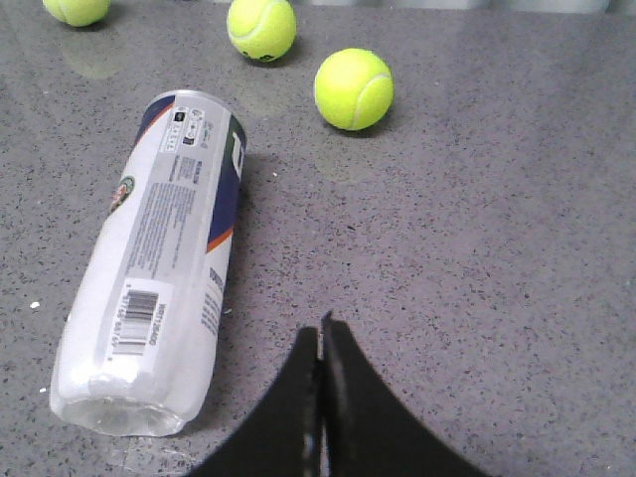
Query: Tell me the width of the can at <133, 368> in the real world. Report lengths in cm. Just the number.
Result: 7
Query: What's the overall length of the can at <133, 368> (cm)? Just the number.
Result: 21
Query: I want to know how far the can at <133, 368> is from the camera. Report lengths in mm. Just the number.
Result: 215
